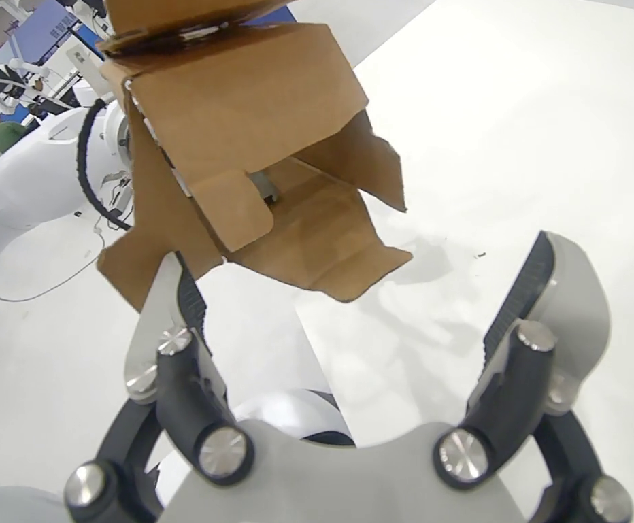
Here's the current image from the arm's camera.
What distance is the carton at (247, 113) from the camera at?
Answer: 119 mm
How far off is the white table at (575, 92) from whoever took this picture?
Answer: 350 mm
distance camera pixel (544, 127)
Answer: 352 mm
What is the true 3D distance from the white table at (575, 92) to pixel (382, 37)?
Answer: 2053 mm
Which one's nearer, pixel (433, 222) or pixel (354, 154)?
Answer: pixel (354, 154)
How far off is the carton at (247, 113) from pixel (91, 483)?
Answer: 114 mm
Verify: pixel (516, 247) has smaller depth from the camera than pixel (164, 59). True or false?
Answer: false
Can you tell how far pixel (91, 483) is from the camera?
Answer: 69 mm
